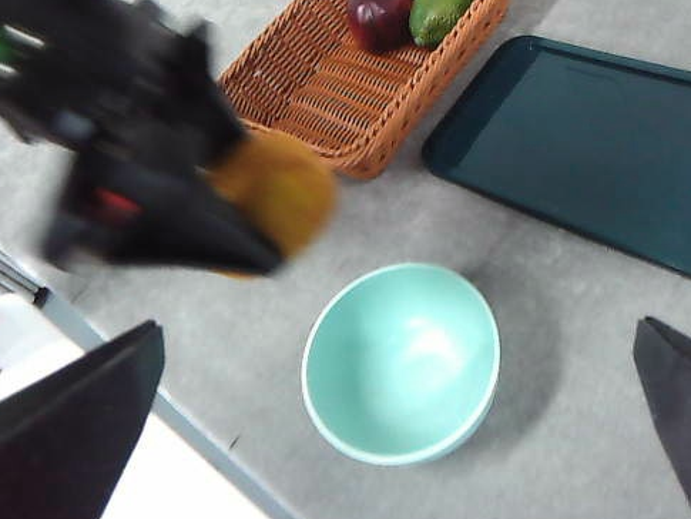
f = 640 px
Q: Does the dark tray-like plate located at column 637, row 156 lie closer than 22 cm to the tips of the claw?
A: nope
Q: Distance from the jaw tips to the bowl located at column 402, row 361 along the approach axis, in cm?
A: 25 cm
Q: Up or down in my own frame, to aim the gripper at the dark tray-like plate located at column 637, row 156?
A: down
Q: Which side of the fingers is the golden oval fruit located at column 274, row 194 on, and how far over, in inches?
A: left by 2 in
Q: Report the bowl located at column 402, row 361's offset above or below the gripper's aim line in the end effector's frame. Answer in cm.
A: down by 19 cm
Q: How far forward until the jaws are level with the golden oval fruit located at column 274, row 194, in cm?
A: 16 cm
